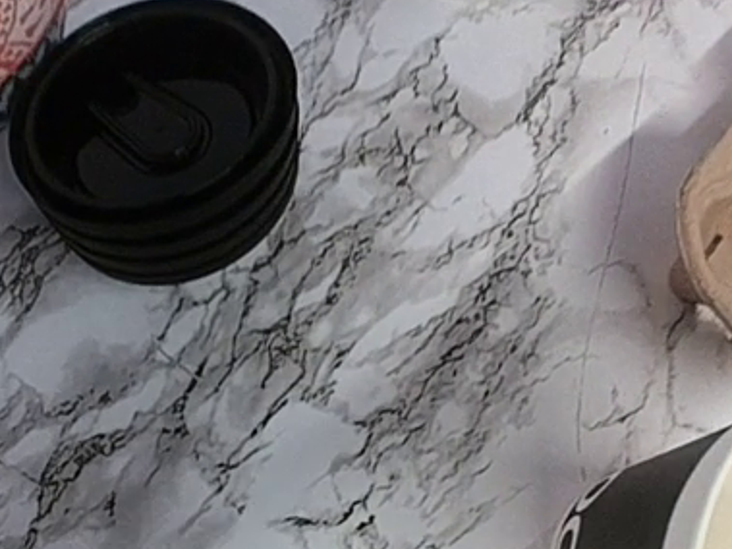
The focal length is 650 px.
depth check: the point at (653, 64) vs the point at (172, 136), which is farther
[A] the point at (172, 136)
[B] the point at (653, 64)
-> [B]
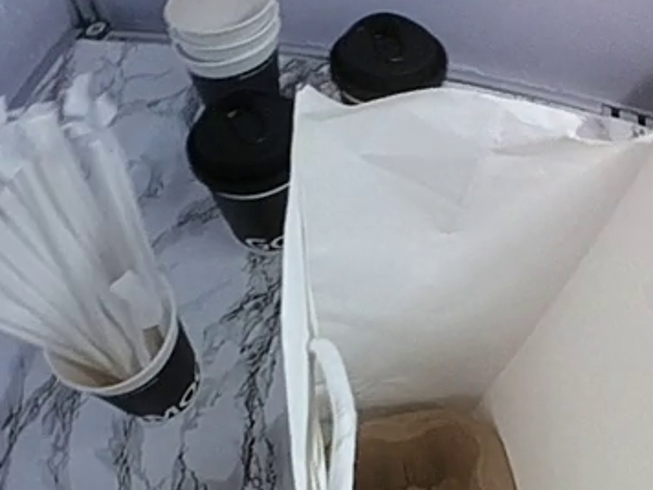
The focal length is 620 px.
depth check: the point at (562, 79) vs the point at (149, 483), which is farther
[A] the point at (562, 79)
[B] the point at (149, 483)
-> [A]
